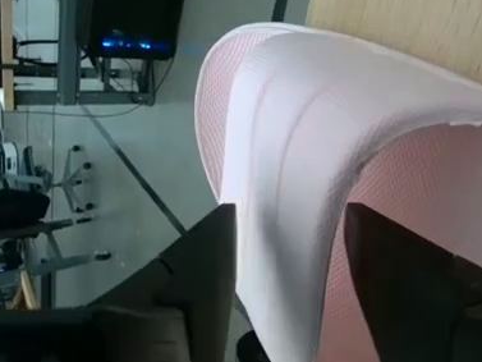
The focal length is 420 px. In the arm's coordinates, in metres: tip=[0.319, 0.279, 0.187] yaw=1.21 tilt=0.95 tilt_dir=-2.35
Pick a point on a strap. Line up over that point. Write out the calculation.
Strap: pixel (284, 166)
Spot straight below the gripper: (287, 217)
Gap right in the image: about -0.001 m
Gap up in the image: about 0.014 m
Image right, in the arm's axes = (cos(yaw), sin(yaw)) = (cos(1.21), sin(1.21)) = (0.353, 0.936)
Image up, in the arm's axes = (-sin(yaw), cos(yaw)) = (-0.936, 0.353)
Move = gap right * image right + gap up * image up = -0.001 * (0.353, 0.936) + 0.014 * (-0.936, 0.353) = (-0.013, 0.004) m
Goal = tip + move = (0.319, 0.279) + (-0.013, 0.004) = (0.306, 0.283) m
Distance to move = sqrt((-0.013)^2 + 0.004^2) = 0.014 m
Lined up before the move (within 0.02 m)? 0.014 < 0.02, so yes
